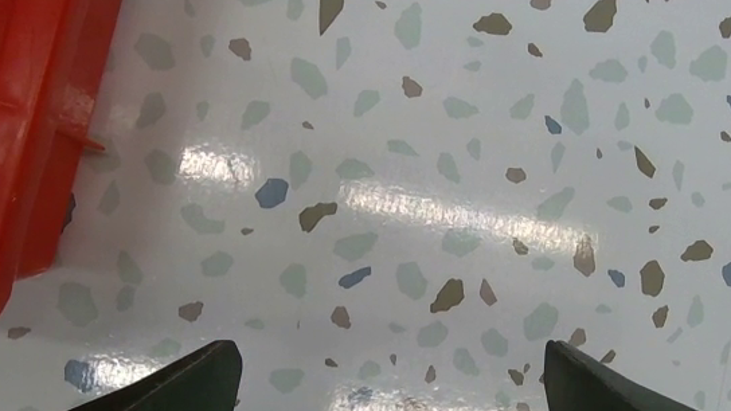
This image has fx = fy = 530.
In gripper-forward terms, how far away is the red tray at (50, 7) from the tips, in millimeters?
around 75 mm

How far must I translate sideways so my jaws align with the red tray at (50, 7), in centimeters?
9.7 cm left

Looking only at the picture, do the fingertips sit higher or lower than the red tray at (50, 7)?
lower

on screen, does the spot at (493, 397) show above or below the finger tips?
below

